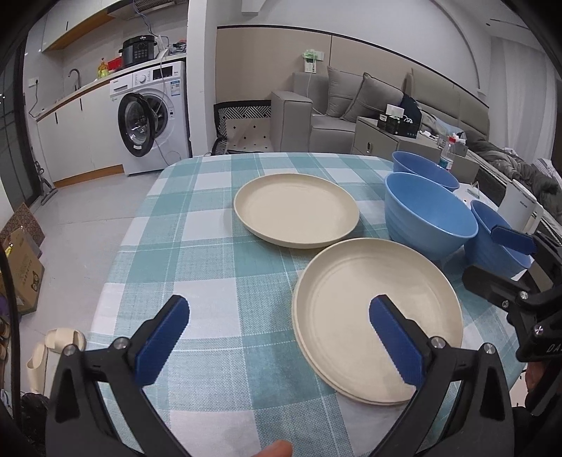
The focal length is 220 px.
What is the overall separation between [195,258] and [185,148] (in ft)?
4.749

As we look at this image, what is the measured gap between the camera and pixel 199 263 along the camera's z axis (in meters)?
0.262

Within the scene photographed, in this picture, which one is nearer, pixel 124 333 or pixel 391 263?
pixel 124 333

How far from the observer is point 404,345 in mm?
69

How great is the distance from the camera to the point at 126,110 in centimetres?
105.6

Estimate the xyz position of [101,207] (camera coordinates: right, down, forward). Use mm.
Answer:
(-1245, -179, 1120)

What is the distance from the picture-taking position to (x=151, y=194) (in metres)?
0.386

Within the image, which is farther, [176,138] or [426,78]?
[426,78]

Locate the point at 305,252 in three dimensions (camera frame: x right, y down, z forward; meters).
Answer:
(0.036, 0.025, 0.288)

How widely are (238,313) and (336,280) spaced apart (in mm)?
118

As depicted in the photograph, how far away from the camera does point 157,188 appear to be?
1.319ft

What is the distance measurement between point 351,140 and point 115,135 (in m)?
1.849

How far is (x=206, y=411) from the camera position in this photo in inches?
5.15

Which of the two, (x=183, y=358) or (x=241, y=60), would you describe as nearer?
(x=183, y=358)

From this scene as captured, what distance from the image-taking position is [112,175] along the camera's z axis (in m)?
1.480

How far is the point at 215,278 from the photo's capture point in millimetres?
245

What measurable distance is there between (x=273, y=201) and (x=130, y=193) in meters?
1.393

